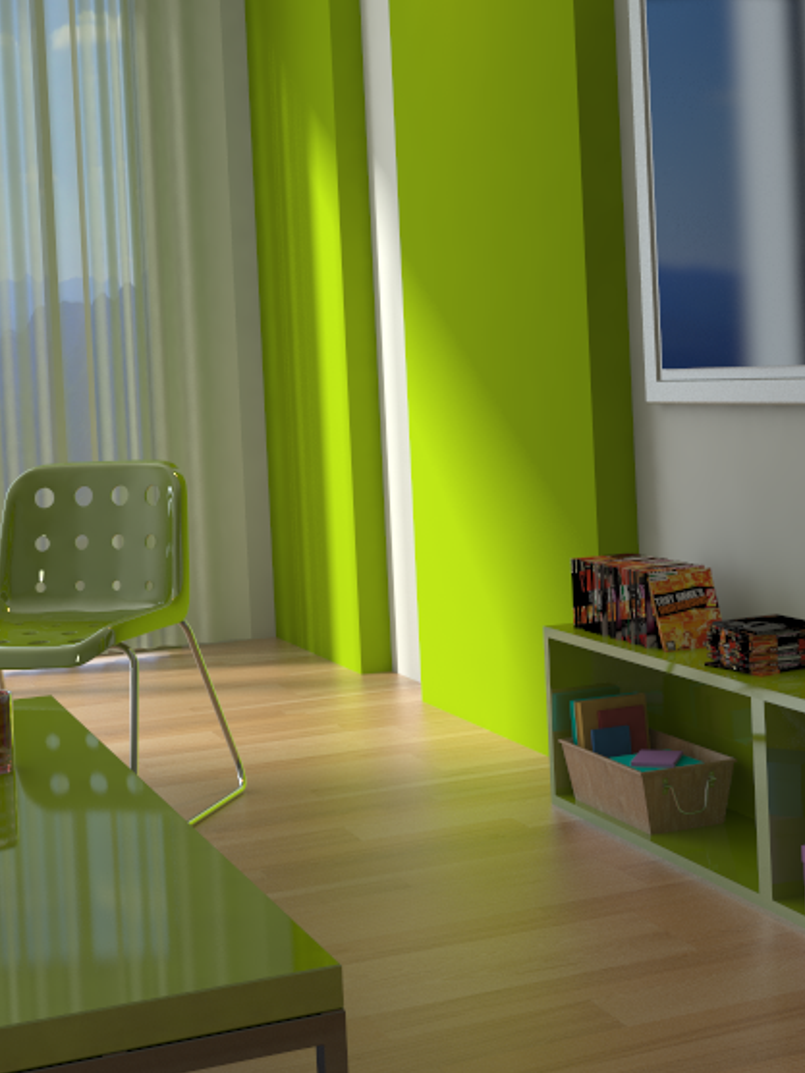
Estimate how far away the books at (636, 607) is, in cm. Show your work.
Endpoints: (572, 592), (718, 607)
Actual size ≈ 29.7 cm
Apparent size = √((718 − 572)² + (607 − 592)²) = 147 px
Focal length ≈ 1710 px
Depth = focal length × actual size / apparent size = 1710 × 29.7 / 147 = 345.5 cm
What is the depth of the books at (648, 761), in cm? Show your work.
Endpoints: (610, 759), (697, 760)
Actual size ≈ 17.4 cm
Apparent size = √((697 − 610)² + (760 − 759)²) = 87 px
Depth = focal length × actual size / apparent size = 1710 × 17.4 / 87 = 342.0 cm
